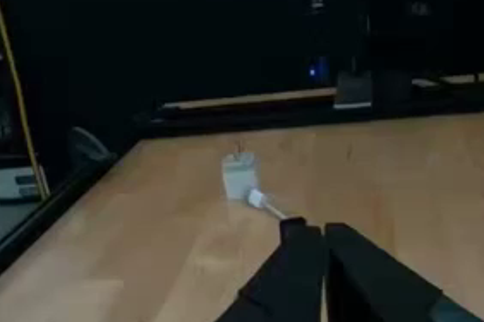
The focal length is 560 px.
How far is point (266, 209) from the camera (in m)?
0.545
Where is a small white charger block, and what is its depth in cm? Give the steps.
Location: (239, 163)
Edges: (237, 153), (242, 199)
Size in pixels = sqrt((242 - 237)^2 + (199 - 153)^2) = 46 px
True size ≈ 4.8 cm
Distance from the camera = focal length * true size / size in pixels = 560 * 4.8 / 46 = 58.4 cm
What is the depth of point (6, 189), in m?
3.008
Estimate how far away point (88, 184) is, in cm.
66.1
